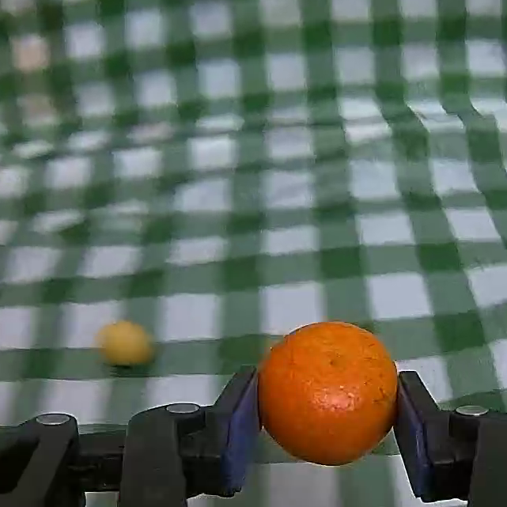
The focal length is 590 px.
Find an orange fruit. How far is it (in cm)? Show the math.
Position in the image: (327, 384)
Edge pixels: (327, 322), (327, 464)
Span in the image = 464 - 322 = 142 px
Physical span ≈ 3.0 cm
Depth = focal length * physical span / span in the image = 590 * 3.0 / 142 = 12.5 cm
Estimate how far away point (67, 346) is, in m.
0.31
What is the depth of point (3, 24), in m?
0.46
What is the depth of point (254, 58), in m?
0.49
